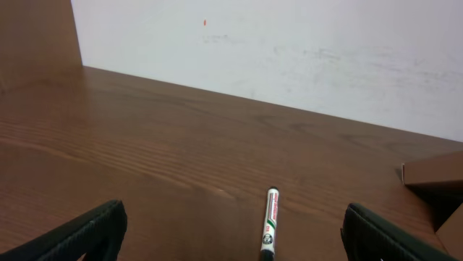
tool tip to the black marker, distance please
7.3 in.
